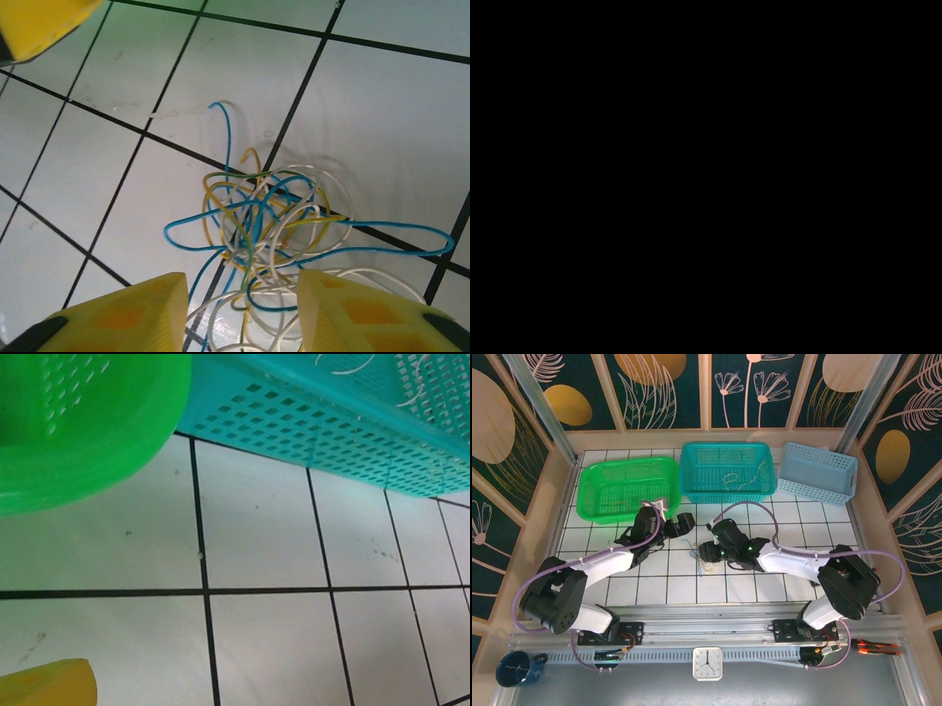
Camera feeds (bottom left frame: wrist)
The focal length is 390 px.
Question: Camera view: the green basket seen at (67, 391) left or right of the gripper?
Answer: left

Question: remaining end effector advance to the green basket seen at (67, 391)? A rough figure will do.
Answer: 4 inches

